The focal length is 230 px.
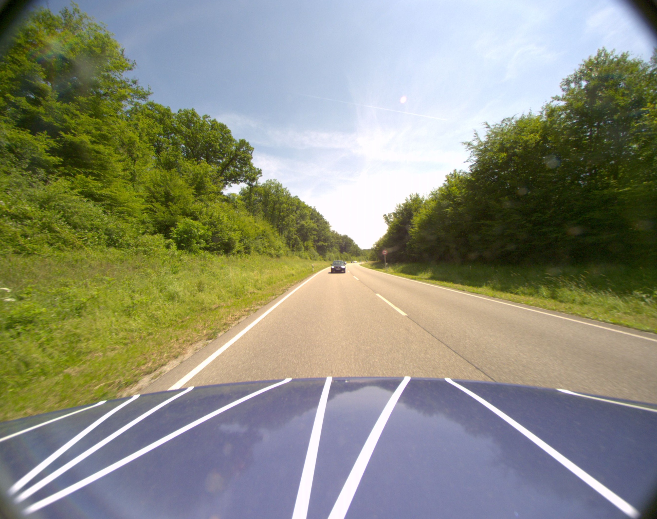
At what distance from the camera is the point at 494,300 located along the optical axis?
8965 mm

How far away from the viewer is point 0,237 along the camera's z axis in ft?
23.3

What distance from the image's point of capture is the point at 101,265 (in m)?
8.83

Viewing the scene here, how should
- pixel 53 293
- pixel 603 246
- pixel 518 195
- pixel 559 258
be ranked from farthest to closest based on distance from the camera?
pixel 518 195 > pixel 559 258 > pixel 603 246 > pixel 53 293

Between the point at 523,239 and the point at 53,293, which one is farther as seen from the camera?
the point at 523,239

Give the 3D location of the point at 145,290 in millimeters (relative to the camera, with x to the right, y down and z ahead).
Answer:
(-6434, 984, 8060)

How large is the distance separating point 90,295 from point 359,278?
54.5ft

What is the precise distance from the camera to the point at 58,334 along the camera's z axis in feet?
13.1

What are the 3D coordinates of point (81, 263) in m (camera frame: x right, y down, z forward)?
(-8.79, 0.06, 8.18)

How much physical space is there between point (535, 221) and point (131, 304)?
2079cm

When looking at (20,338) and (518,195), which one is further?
(518,195)

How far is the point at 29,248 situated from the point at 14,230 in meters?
0.77

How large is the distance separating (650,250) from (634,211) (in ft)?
8.10

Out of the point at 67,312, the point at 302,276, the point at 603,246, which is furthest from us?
the point at 302,276

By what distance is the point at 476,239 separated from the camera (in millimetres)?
19193

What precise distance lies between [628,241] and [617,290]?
3947mm

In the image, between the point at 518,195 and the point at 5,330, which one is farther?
the point at 518,195

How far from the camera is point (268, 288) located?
14.8 meters

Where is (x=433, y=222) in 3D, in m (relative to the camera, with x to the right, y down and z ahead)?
(12.12, -4.64, 27.04)

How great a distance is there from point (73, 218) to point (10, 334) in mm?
7625

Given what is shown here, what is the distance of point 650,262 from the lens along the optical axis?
9260mm

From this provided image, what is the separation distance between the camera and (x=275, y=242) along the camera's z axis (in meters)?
34.6

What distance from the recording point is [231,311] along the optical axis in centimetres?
807
